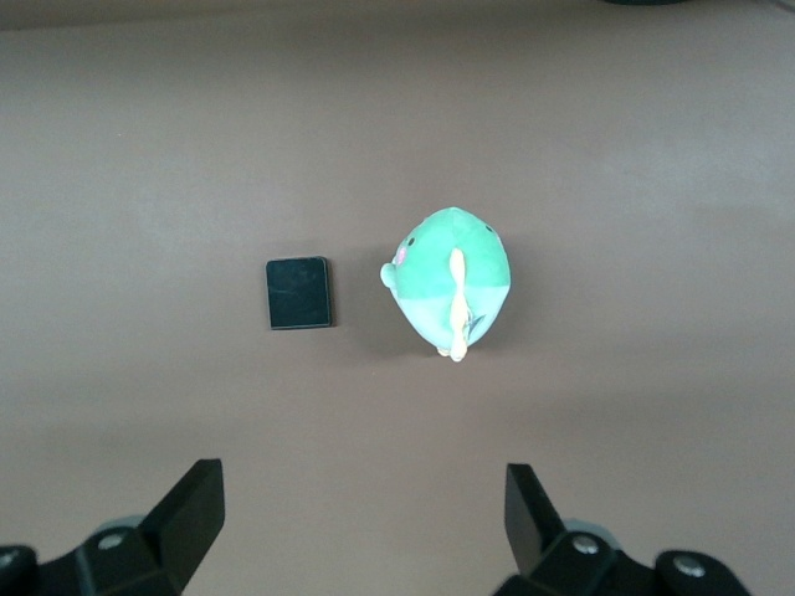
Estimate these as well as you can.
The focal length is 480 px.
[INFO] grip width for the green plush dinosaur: 10.5 cm
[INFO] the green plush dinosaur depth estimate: 40.1 cm
